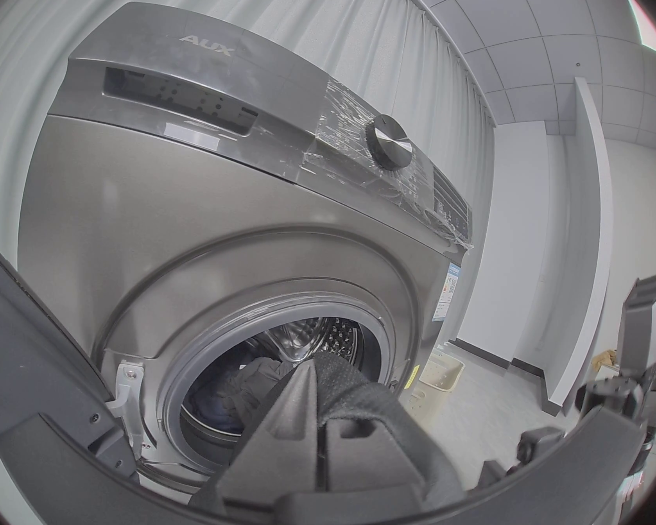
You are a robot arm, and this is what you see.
Tell me the distance from the viewpoint to pixel (x=488, y=320).
183.6 cm.
In this picture, how far from the camera is pixel (x=501, y=292)?
178.5 cm.
Estimate depth: pixel (x=176, y=336).
13.9 cm.
I want to know how far pixel (x=390, y=334) is from the camera.
28.7 cm.
